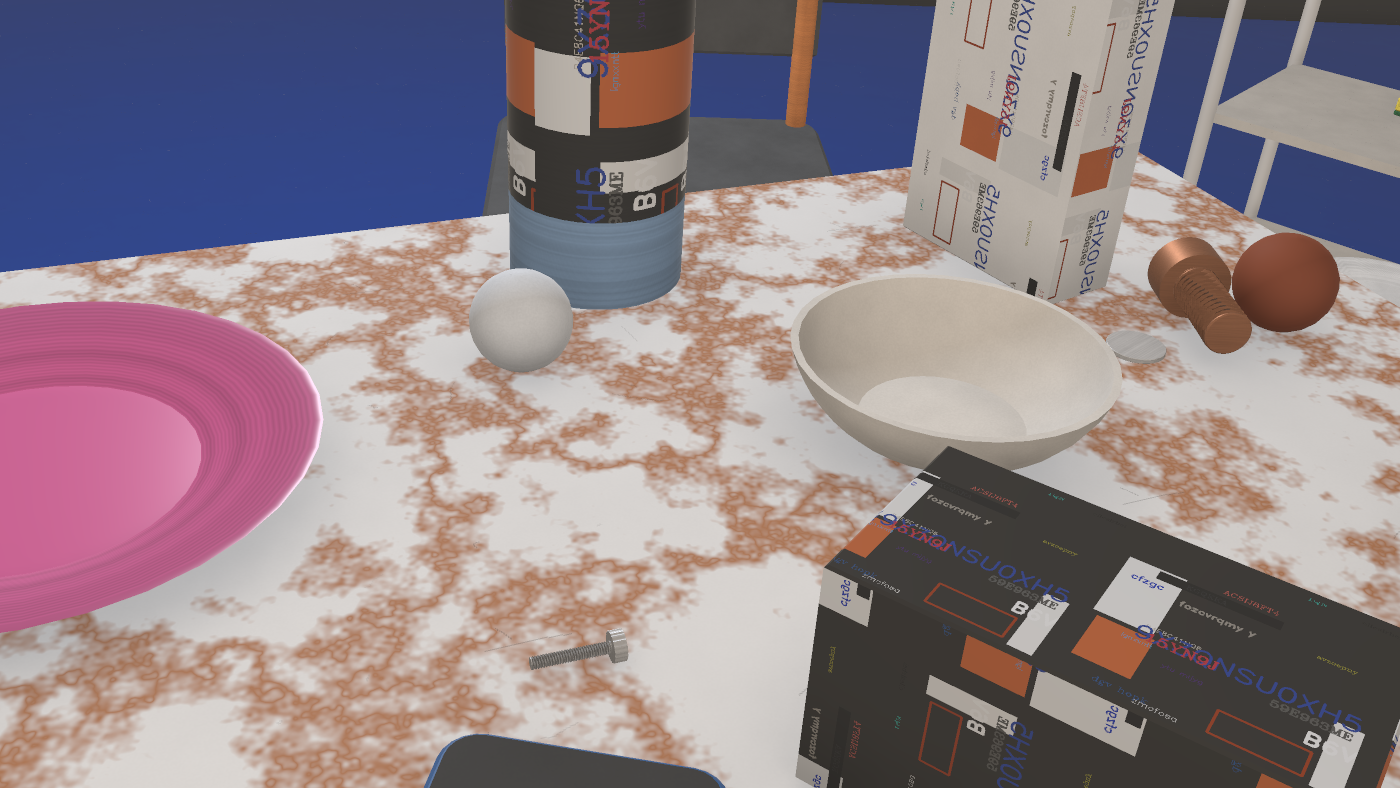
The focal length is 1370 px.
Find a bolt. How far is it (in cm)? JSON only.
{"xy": [608, 647], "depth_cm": 39.7}
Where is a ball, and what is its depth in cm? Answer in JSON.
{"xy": [521, 320], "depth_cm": 50.8}
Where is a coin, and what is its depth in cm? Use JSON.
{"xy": [1136, 347], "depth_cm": 57.5}
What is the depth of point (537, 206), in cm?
56.2
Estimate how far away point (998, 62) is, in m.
0.59
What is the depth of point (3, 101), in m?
3.02
